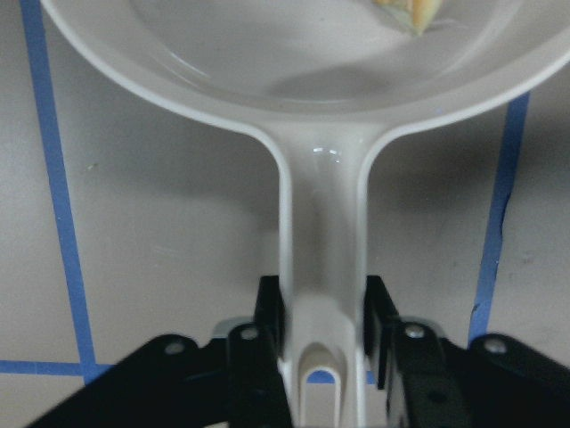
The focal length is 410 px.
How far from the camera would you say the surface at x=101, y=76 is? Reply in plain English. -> Looking through the camera, the surface at x=101, y=76 is about 20.7 centimetres away.
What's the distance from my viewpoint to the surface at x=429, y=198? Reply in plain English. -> Seen from the camera, the surface at x=429, y=198 lies at a depth of 21.8 centimetres.
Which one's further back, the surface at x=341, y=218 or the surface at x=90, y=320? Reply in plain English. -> Between the surface at x=341, y=218 and the surface at x=90, y=320, the object deeper in the scene is the surface at x=90, y=320.
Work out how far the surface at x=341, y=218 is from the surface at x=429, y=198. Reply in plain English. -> The estimated distance from the surface at x=429, y=198 to the surface at x=341, y=218 is 8.1 centimetres.
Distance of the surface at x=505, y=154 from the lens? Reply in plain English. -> The estimated depth of the surface at x=505, y=154 from the camera is 21.3 centimetres.
